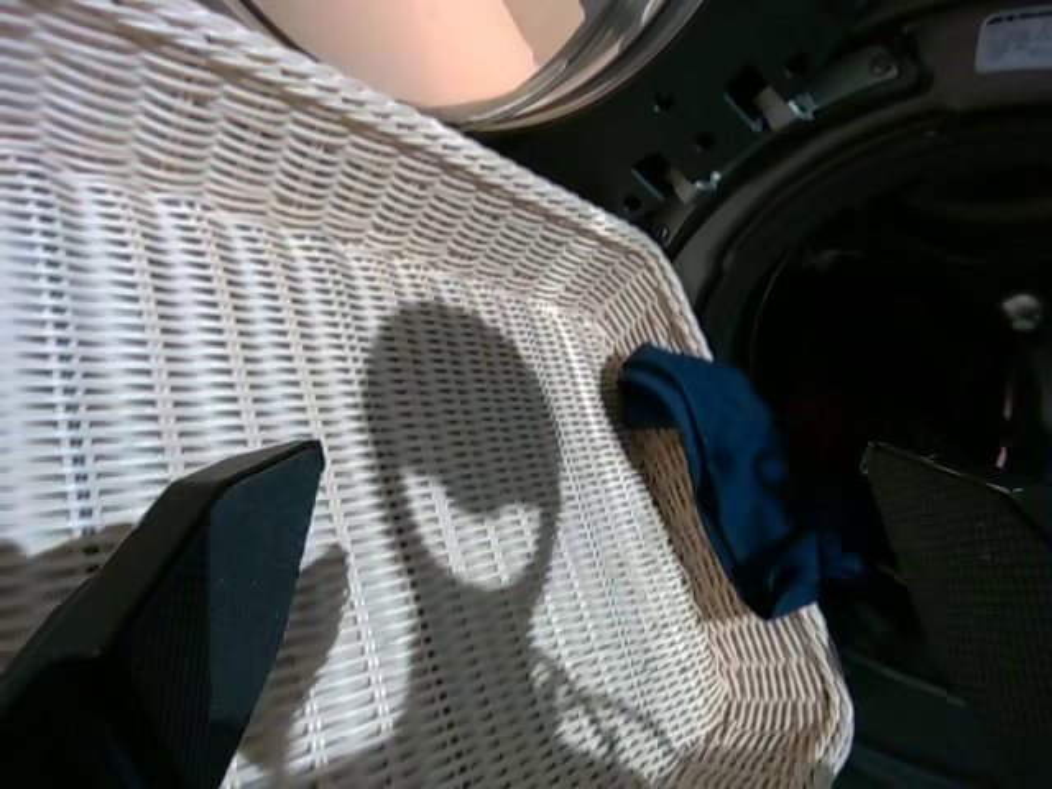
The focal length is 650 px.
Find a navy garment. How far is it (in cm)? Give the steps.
Pixel: (776, 558)
Edge pixels: (650, 345), (816, 597)
Size in pixels = sqrt((816 - 650)**2 + (597 - 345)**2) = 302 px
True size ~ 17.6 cm
Distance = focal length * true size / size in pixels = 650 * 17.6 / 302 = 37.9 cm
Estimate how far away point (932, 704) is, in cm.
40.0
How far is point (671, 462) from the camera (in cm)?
41.2
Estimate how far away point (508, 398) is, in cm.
34.2
